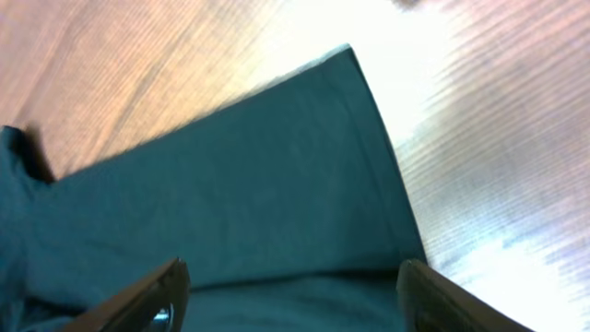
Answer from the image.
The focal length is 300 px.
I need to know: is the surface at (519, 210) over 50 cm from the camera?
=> no
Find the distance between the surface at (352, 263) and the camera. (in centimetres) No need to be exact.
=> 25 cm
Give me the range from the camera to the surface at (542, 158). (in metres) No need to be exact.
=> 0.20 m
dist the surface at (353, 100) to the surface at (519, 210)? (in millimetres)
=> 140 mm
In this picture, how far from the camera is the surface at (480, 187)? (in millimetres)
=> 212 mm
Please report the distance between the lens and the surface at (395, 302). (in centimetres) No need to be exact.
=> 25 cm
